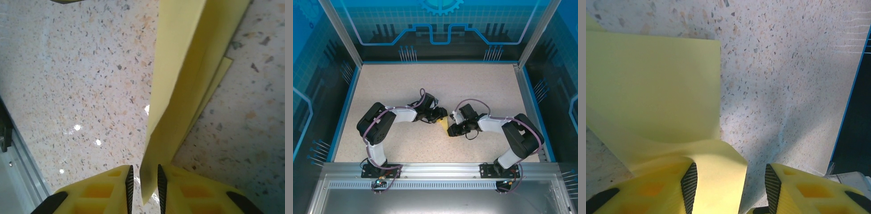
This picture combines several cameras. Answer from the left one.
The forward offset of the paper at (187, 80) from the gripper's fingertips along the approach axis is 1.2 cm.
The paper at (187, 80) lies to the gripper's right.
